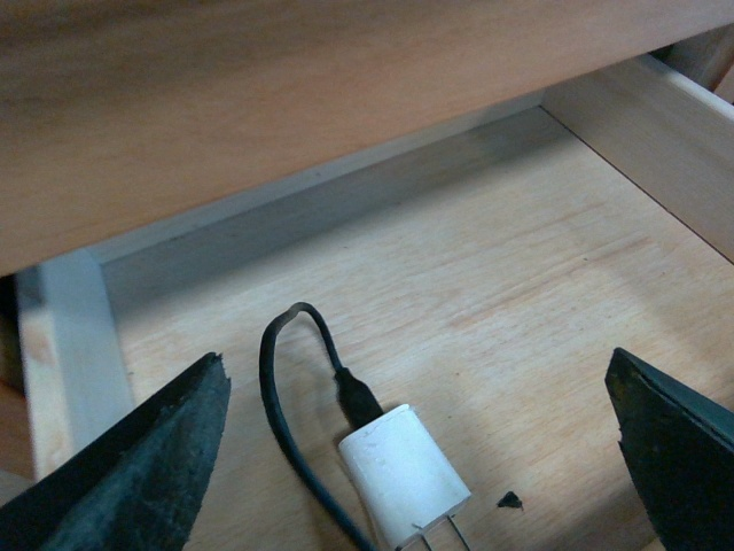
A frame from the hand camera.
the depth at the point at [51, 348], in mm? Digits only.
165
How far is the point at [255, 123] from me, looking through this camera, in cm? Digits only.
13.4
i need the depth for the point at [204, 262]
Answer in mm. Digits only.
272
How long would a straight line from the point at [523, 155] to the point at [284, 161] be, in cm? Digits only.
25.1
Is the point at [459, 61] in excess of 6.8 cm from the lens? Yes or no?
Yes.
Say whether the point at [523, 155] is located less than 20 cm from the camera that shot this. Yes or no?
No.
